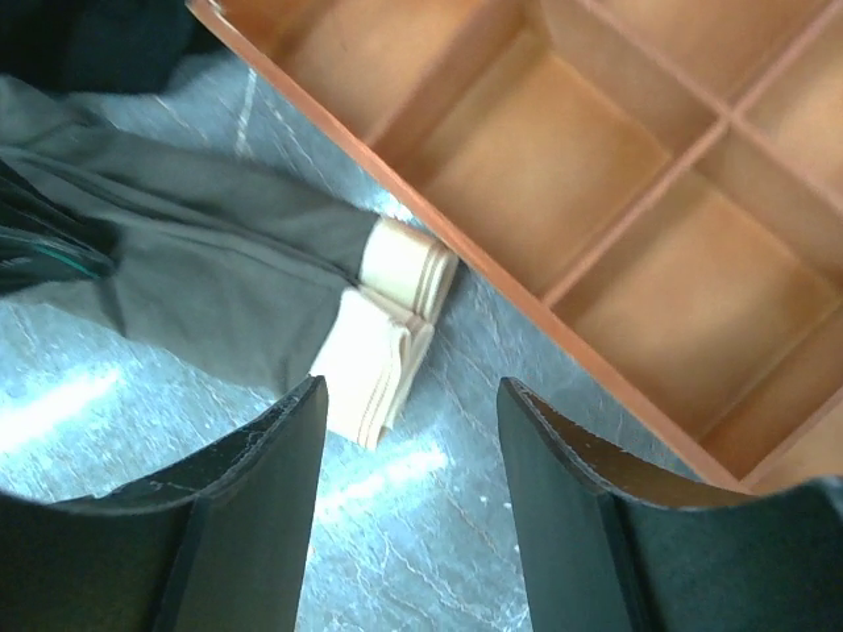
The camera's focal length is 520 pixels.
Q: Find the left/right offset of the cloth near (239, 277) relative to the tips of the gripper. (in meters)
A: Taken left-right from the claw, the cloth near (239, 277) is located 0.08 m to the left.
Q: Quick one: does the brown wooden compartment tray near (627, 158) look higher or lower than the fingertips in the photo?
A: The brown wooden compartment tray near (627, 158) is higher in the photo.
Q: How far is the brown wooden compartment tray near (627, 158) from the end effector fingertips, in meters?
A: Right now, the brown wooden compartment tray near (627, 158) is 0.13 m from the gripper tips.
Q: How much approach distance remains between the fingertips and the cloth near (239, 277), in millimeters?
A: The approach-axis offset between the TCP and the cloth near (239, 277) is 79 mm.
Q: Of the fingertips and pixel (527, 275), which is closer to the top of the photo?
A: Pixel (527, 275) is nearer the top of the photo than the fingertips.
